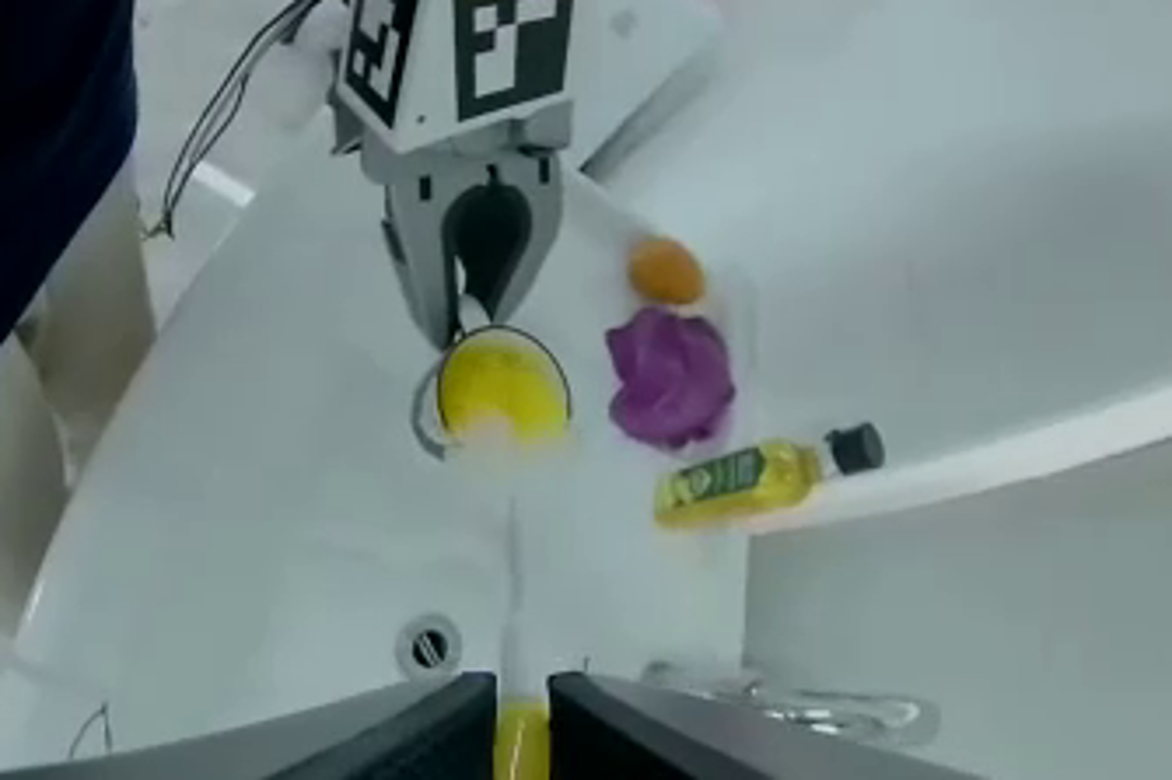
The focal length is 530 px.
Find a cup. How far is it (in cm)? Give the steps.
Position in the image: (491, 390)
Opposite edges: (481, 327), (496, 434)
Size in pixels = sqrt((496 - 481)^2 + (434 - 327)^2) = 108 px
Physical size ≈ 5.7 cm
Depth = focal length * physical size / size in pixels = 530 * 5.7 / 108 = 28.0 cm
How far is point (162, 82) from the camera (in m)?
1.178
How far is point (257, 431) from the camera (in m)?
0.397
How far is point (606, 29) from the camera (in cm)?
104.3
